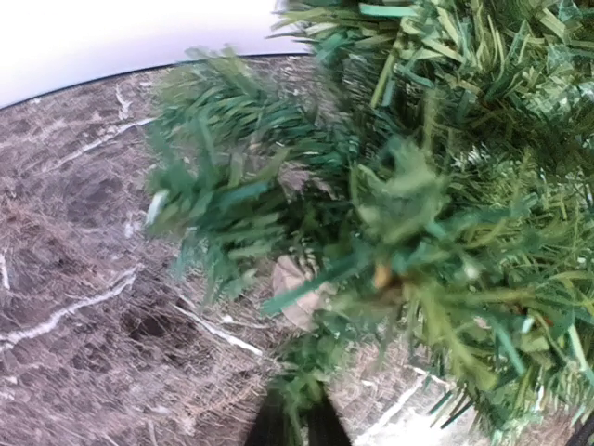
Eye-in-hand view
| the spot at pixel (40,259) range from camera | 25 cm |
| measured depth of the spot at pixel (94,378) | 22 cm |
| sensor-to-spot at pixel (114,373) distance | 22 cm |
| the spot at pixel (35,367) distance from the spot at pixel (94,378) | 6 cm |
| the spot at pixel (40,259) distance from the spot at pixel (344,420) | 33 cm |
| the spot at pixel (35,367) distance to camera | 20 cm |
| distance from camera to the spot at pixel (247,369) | 25 cm |
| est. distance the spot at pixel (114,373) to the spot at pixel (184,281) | 11 cm |
